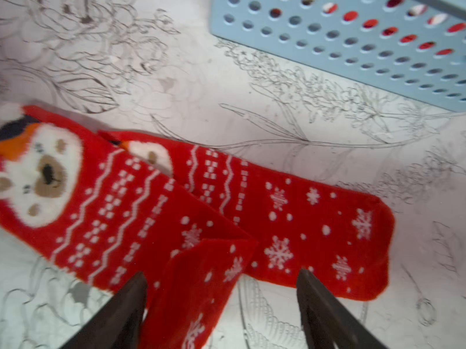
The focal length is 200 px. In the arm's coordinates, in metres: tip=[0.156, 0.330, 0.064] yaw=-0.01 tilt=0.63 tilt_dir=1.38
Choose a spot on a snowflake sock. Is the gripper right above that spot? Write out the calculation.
Snowflake sock: at (103, 215)
Going straight down, the gripper lands at: (218, 270)
Gap right in the picture ≈ -0.073 m
Gap up in the picture ≈ 0.028 m
Picture right, in the arm's axes = (cos(yaw), sin(yaw)) = (cos(-0.01), sin(-0.01)) = (1.000, -0.010)
Picture up, in the arm's axes = (-sin(yaw), cos(yaw)) = (0.010, 1.000)
Move = gap right × picture right + gap up × picture up = -0.073 × (1.000, -0.010) + 0.028 × (0.010, 1.000) = (-0.073, 0.029) m
Target = tip + move = (0.156, 0.330) + (-0.073, 0.029) = (0.083, 0.359) m
Distance to move = √((-0.073)² + 0.029²) = 0.079 m
Lined up (within 0.02 m)? 0.079 ≥ 0.02, so no
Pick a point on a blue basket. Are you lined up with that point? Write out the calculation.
Blue basket: at (427, 52)
Going straight down, the gripper lands at: (218, 270)
Gap right in the picture ≈ 0.147 m
Gap up in the picture ≈ 0.137 m
Picture right, in the arm's axes = (cos(yaw), sin(yaw)) = (cos(-0.01), sin(-0.01)) = (1.000, -0.010)
Picture up, in the arm's axes = (-sin(yaw), cos(yaw)) = (0.010, 1.000)
Move = gap right × picture right + gap up × picture up = 0.147 × (1.000, -0.010) + 0.137 × (0.010, 1.000) = (0.148, 0.136) m
Target = tip + move = (0.156, 0.330) + (0.148, 0.136) = (0.304, 0.466) m
Distance to move = √(0.148² + 0.136²) = 0.201 m
Lined up (within 0.02 m)? 0.201 ≥ 0.02, so no
